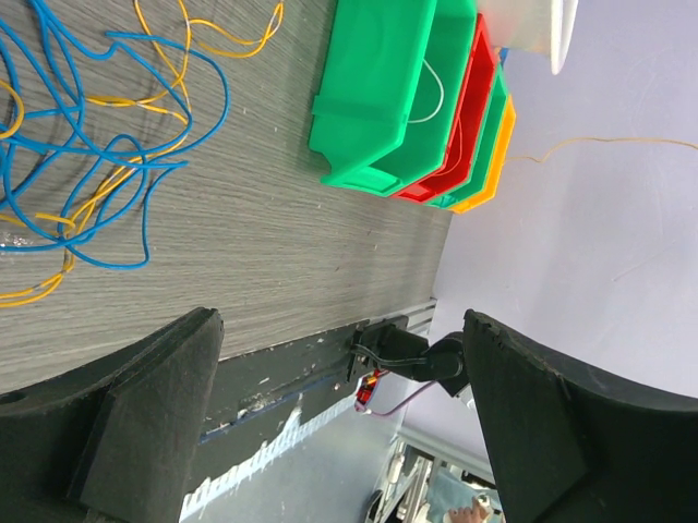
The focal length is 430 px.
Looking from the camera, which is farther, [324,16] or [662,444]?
[324,16]

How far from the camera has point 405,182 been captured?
0.41m

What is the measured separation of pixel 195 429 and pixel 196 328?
0.03 m

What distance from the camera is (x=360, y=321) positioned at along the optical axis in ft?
1.79

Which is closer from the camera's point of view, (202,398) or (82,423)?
(82,423)

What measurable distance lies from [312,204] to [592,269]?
0.64 meters

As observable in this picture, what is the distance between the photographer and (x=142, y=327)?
0.24 meters

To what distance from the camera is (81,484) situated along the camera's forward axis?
0.07 meters

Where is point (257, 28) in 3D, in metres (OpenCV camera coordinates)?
(-0.056, -0.143, 0.257)

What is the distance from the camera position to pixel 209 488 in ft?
1.12

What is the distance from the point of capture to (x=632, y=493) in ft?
0.21

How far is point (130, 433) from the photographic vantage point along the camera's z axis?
0.282 feet

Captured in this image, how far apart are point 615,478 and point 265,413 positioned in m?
0.35

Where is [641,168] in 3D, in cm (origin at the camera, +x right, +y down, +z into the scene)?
(51.6, -16.9, 74.9)

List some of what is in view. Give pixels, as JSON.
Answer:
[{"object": "blue cable", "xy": [110, 163]}, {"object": "yellow cable", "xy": [177, 78]}]

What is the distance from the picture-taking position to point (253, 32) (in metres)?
0.25

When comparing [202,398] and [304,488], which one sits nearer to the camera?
[202,398]

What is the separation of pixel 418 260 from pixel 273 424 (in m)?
0.38
